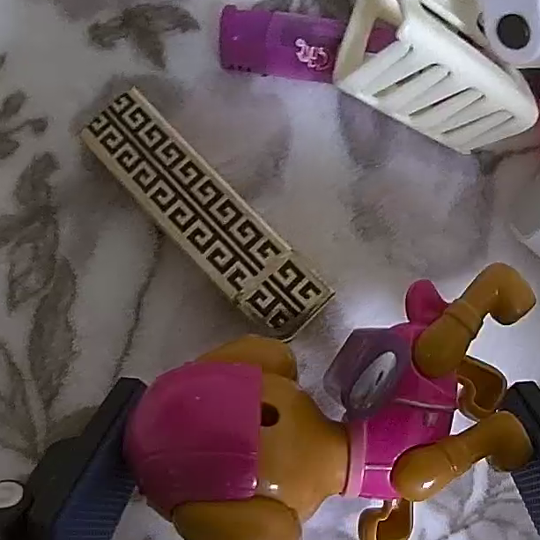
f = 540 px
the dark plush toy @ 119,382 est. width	not visible
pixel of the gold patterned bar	206,210
